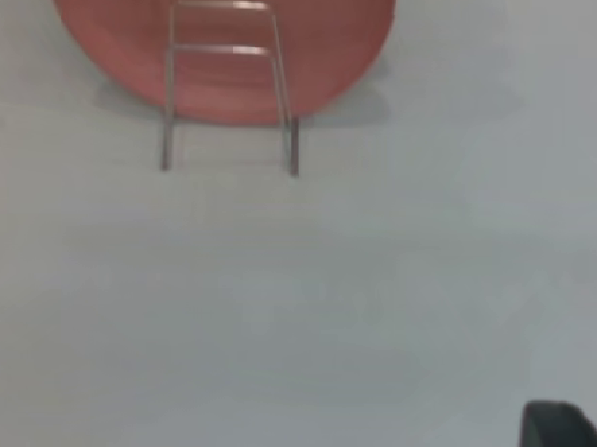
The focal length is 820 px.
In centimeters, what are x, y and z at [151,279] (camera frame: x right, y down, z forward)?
(-8.9, 3.4, 49.9)

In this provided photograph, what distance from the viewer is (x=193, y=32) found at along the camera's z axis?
55.5 centimetres

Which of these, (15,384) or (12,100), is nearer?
(15,384)

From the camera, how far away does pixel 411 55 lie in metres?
0.612

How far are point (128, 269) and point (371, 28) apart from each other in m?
0.215

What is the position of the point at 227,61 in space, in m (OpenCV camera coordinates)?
(-0.048, -0.109, 0.560)

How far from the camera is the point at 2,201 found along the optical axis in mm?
528

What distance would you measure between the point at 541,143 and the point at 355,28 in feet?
0.499

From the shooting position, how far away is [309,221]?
1.726ft

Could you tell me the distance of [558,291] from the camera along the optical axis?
50.1 centimetres

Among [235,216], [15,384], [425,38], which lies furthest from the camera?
[425,38]

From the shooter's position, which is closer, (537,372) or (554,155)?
(537,372)

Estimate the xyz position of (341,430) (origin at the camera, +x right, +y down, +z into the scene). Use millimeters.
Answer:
(24, 114, 448)

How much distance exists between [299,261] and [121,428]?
0.145 meters

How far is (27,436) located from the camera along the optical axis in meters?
0.442

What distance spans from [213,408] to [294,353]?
5.6 cm

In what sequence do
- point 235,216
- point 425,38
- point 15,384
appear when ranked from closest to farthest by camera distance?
1. point 15,384
2. point 235,216
3. point 425,38

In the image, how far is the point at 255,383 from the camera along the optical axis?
46.2 centimetres

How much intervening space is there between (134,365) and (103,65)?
0.199 metres

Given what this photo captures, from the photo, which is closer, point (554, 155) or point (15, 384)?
point (15, 384)

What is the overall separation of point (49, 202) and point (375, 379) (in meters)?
0.236

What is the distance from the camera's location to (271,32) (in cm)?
55.6

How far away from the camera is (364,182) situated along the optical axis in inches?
21.45
